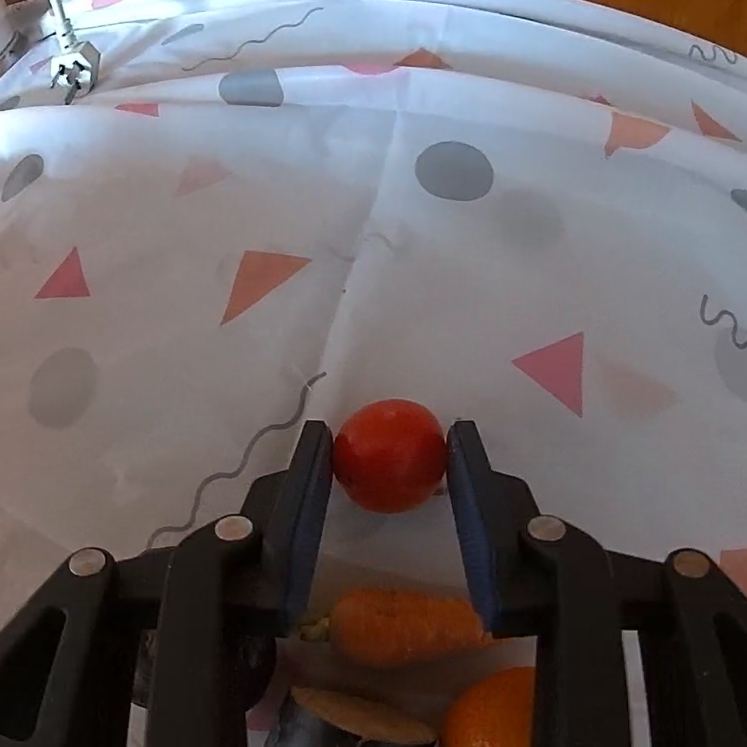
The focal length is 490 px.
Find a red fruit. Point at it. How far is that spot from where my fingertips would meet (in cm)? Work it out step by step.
Where the fingertips would meet: at (392, 439), depth ≈ 12.9 cm
Red fruit: at (391, 451), depth ≈ 11.0 cm
Forward = object depth - fingertip depth = 11.0 - 12.9 = -1.9 cm
Right of the fingertips ≈ 0.0 cm
Down from the fingertips ≈ -0.3 cm
Total distance = √(forward² + right² + down²) = √((-1.9)² + 0.0² + (-0.3)²) = 1.9 cm
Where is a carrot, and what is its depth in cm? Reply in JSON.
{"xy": [379, 627], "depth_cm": 9.3}
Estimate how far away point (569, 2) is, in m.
0.234
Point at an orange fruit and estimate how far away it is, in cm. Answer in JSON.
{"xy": [502, 713], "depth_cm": 7.2}
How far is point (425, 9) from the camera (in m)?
0.237
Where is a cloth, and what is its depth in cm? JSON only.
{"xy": [701, 304], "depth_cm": 15.7}
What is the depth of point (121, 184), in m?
0.189
